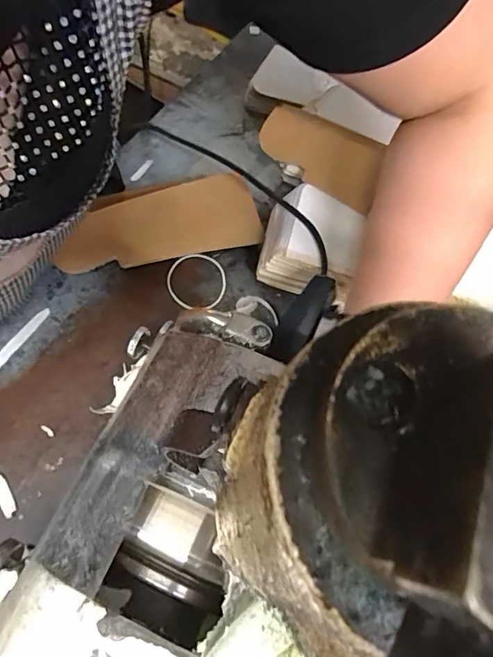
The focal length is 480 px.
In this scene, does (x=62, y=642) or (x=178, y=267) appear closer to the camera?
(x=62, y=642)

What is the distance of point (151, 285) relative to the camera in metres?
0.411

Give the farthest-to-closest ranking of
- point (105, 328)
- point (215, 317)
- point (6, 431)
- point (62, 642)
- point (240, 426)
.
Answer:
point (105, 328)
point (6, 431)
point (215, 317)
point (62, 642)
point (240, 426)

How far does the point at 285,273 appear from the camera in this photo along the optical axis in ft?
1.239

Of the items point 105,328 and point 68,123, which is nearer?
point 68,123

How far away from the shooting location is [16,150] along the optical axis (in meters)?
0.190

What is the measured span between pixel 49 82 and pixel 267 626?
207 millimetres

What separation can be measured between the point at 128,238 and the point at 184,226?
4.9 centimetres

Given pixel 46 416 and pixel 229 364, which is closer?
pixel 229 364

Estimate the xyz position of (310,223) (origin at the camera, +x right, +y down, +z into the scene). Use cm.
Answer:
(4.9, -8.0, 36.5)

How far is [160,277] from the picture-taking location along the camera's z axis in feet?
1.354

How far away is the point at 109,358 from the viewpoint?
383 mm

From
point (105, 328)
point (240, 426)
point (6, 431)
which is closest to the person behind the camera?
point (240, 426)

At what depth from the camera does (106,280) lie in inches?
16.17

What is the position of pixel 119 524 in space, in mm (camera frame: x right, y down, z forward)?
(-55, 85, 207)

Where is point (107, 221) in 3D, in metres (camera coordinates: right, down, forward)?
(-0.118, -0.092, 0.406)

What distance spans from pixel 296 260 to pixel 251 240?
0.064m

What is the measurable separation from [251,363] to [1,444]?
0.218m

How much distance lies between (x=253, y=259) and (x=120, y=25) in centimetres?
24.2

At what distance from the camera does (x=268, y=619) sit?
0.155 m

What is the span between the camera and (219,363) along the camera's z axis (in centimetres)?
24.1

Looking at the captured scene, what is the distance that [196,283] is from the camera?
415 mm

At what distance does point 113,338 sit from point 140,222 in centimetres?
10.3
